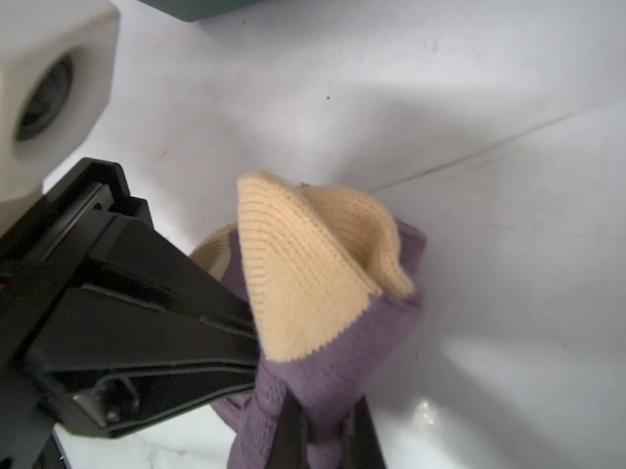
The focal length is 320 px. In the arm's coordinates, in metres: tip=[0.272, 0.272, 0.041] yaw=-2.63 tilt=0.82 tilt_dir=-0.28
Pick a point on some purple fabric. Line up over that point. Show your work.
Purple fabric: at (327, 377)
Going straight down, the gripper lands at: (367, 366)
Gap right in the picture ≈ 0.015 m (measured in the arm's xy plane; from this camera angle, the point appears left of the landing spot)
Gap up in the picture ≈ 0.015 m (measured in the arm's xy plane; from this camera angle, the point appears below the landing spot)
Picture right, in the arm's axes = (cos(yaw), sin(yaw)) = (cos(-2.63), sin(-2.63)) = (-0.872, -0.490)
Picture up, in the arm's axes = (-sin(yaw), cos(yaw)) = (0.490, -0.872)
Move = gap right * picture right + gap up * picture up = 0.015 * (-0.872, -0.490) + 0.015 * (0.490, -0.872) = (-0.006, -0.020) m
Goal = tip + move = (0.272, 0.272) + (-0.006, -0.020) = (0.266, 0.252) m
Distance to move = sqrt((-0.006)^2 + (-0.020)^2) = 0.021 m
Lined up before moving (within 0.02 m)? 0.021 >= 0.02, so no
